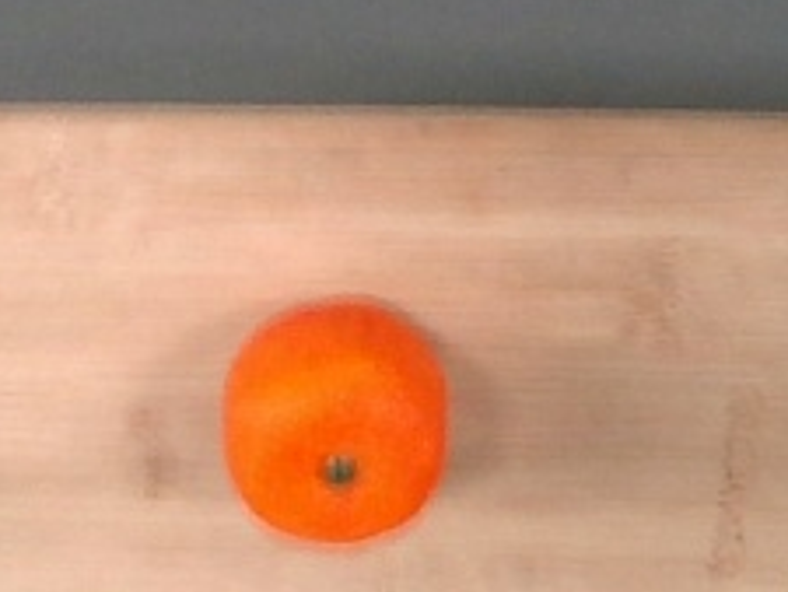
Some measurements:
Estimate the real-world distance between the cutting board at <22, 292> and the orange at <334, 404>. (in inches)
4
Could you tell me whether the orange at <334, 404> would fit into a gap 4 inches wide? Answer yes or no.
yes
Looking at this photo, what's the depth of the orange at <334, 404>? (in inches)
15
